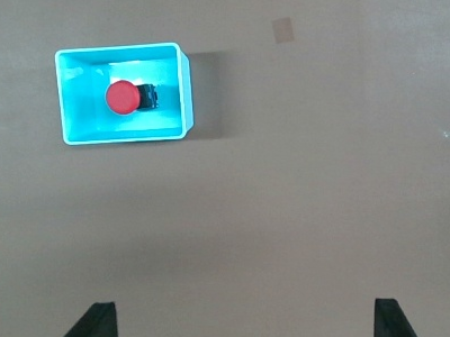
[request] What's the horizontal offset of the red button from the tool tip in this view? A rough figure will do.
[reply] left by 0.16 m
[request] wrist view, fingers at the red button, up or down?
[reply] up
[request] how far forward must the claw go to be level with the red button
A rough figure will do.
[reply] 0.33 m
